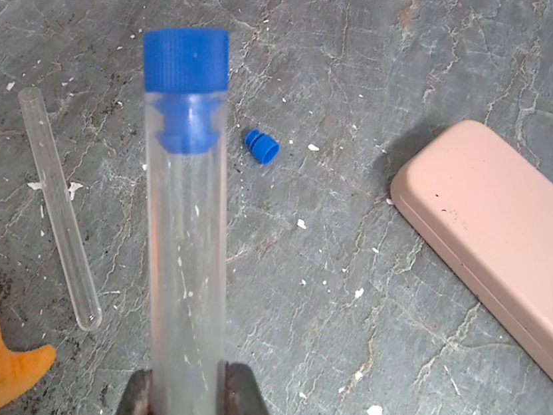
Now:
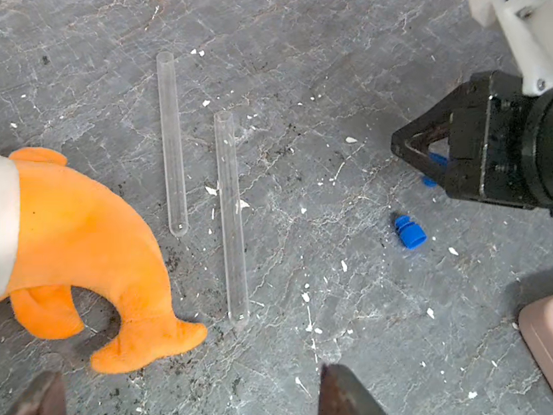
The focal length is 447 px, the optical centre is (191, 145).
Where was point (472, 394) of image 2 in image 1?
[358, 292]
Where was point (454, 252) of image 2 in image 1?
[314, 148]
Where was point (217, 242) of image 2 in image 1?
[52, 242]
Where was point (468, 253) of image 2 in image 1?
[328, 143]
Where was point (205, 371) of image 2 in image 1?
[66, 395]
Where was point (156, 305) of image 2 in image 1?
out of view
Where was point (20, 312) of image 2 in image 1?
out of view
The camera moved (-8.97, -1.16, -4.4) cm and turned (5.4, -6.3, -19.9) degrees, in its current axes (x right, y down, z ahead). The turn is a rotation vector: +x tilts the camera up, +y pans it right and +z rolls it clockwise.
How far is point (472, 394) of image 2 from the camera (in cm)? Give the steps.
Match in image 1: (358, 292)
Lens distortion: small, but non-square pixels can throw off triangulation
Depth by eye ~ 27.9 cm
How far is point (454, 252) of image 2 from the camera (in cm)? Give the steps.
Match in image 1: (314, 148)
Lens distortion: small, but non-square pixels can throw off triangulation
Depth by eye ~ 32.7 cm
